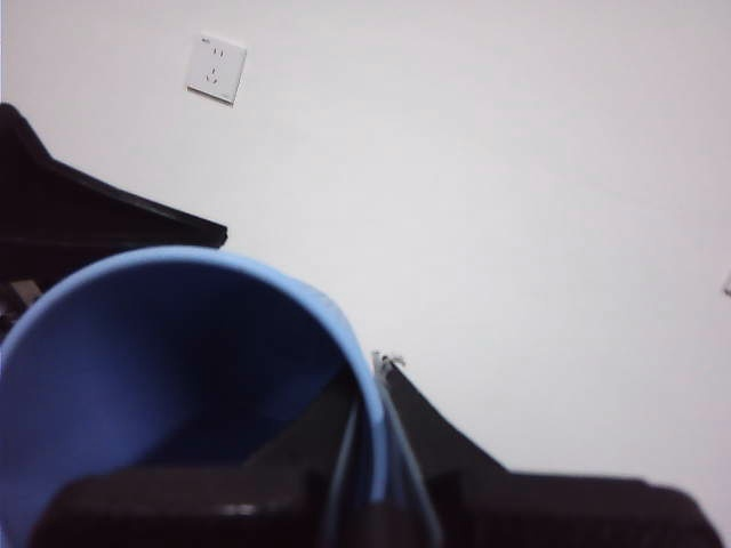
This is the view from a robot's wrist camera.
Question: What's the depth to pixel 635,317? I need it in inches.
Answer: Maybe 29.7 in.

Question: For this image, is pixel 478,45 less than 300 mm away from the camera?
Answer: no

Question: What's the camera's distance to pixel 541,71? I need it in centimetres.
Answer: It's about 72.7 cm away.

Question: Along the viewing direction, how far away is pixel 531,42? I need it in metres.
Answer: That's 0.723 m.

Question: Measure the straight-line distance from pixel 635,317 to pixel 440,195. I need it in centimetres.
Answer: approx 33.6 cm

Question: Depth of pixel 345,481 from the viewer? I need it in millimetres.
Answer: About 94 mm from the camera.

